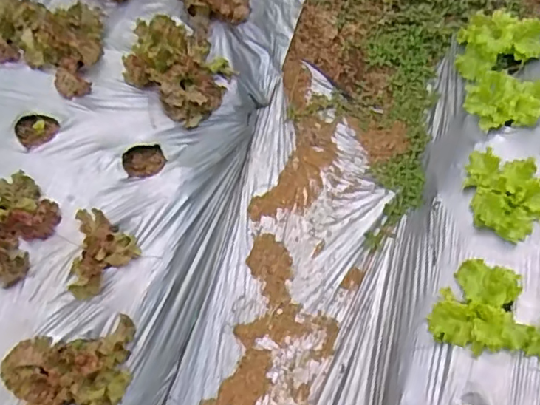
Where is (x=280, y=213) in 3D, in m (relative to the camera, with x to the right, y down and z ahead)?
(0.022, 0.023, 1.161)

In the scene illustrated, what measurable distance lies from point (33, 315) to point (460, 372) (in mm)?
712

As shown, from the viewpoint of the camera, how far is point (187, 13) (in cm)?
117.5

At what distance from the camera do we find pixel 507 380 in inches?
35.63

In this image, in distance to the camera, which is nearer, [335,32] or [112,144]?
[112,144]

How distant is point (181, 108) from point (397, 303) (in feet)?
1.814

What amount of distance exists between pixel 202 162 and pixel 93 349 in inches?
15.33

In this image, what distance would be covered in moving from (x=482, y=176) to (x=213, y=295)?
1.826 feet

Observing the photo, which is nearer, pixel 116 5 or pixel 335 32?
pixel 116 5

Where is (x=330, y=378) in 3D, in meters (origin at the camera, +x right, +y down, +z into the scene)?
(0.113, 0.326, 1.052)

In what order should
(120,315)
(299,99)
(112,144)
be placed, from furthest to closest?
1. (299,99)
2. (112,144)
3. (120,315)

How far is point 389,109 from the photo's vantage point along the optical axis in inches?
49.00

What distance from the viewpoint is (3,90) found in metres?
1.084

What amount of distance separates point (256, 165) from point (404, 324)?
43.8 cm

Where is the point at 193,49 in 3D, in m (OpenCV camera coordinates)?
(-0.153, -0.308, 1.120)

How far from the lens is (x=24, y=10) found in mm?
1113

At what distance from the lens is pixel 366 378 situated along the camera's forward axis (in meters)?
1.021

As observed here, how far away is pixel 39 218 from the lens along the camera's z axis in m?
0.954

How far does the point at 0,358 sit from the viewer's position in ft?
3.006

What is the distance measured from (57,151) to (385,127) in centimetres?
68.1

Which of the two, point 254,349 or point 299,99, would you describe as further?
point 299,99

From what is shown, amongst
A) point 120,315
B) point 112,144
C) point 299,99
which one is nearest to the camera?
point 120,315

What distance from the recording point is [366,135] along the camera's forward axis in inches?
48.30
